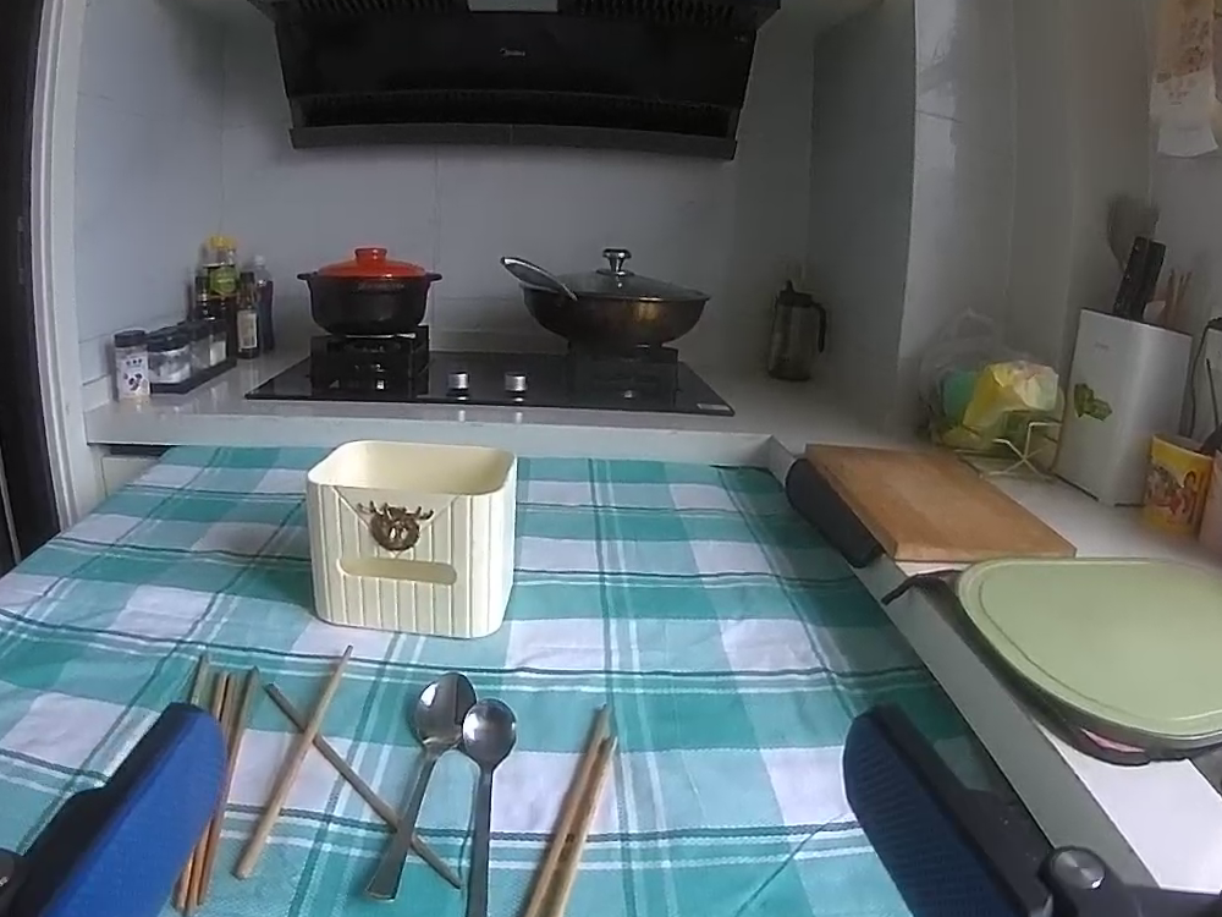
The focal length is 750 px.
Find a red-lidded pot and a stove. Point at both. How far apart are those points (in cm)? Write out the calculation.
Red-lidded pot: pixel (370, 292), depth ≈ 120.5 cm
Stove: pixel (384, 371), depth ≈ 124.2 cm
Gap across the image ≈ 12.9 cm
Depth gap = 124.2 − 120.5 = 3.7 cm
Straight-line distance = √(gap across the image² + depth gap²) = √(12.9² + 3.7²) = 13.4 cm
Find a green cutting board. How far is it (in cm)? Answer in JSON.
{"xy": [1157, 657], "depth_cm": 42.0}
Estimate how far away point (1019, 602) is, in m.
0.512
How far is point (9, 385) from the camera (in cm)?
94.2
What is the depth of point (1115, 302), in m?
0.842
